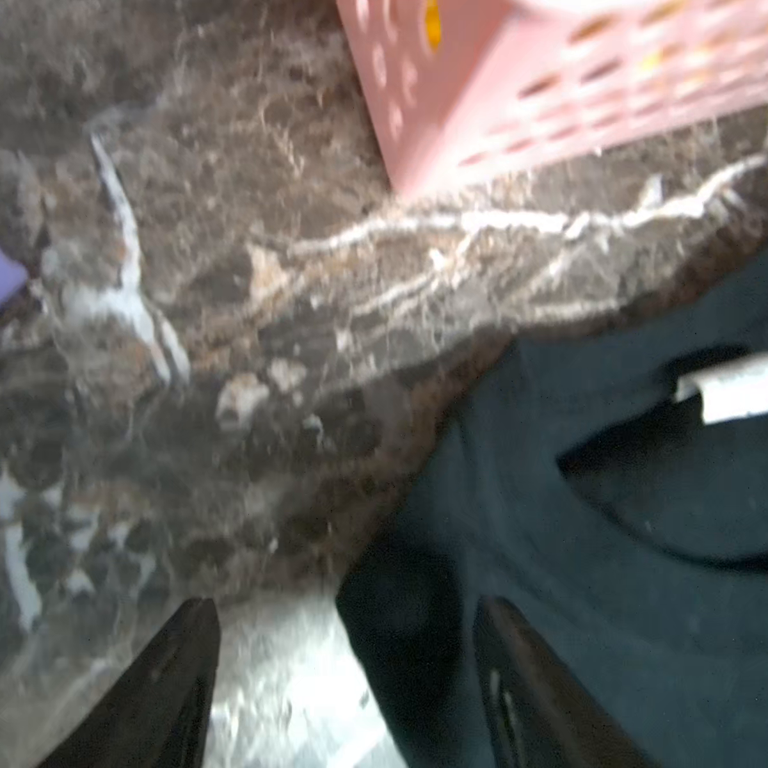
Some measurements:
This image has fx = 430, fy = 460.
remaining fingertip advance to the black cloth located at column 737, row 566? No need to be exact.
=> 3 cm
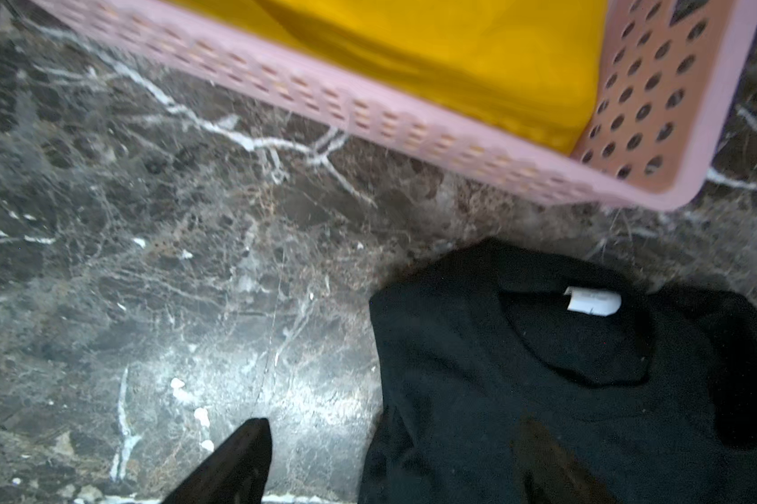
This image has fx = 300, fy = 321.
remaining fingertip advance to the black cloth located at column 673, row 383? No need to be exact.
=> 6 cm
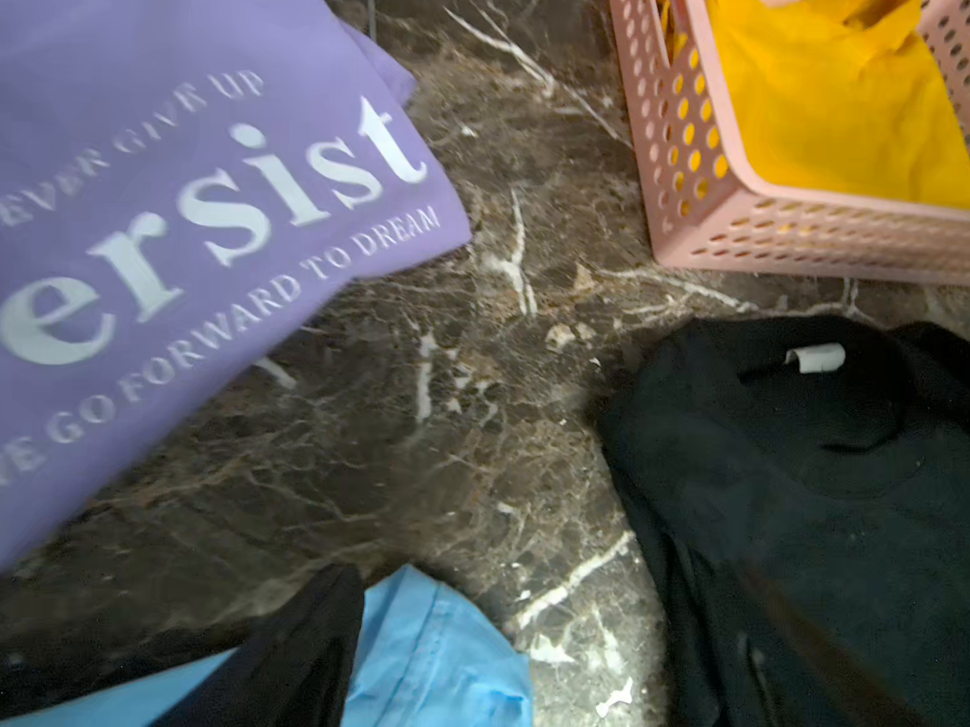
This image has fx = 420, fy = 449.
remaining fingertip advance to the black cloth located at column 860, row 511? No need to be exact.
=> 10 cm
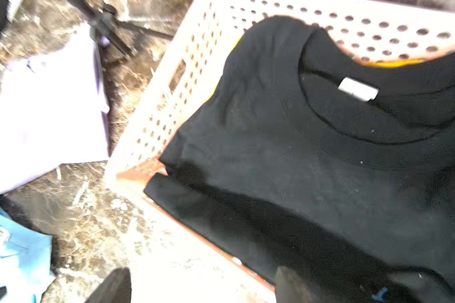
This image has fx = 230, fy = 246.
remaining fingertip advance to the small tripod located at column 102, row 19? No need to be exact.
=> 28 cm
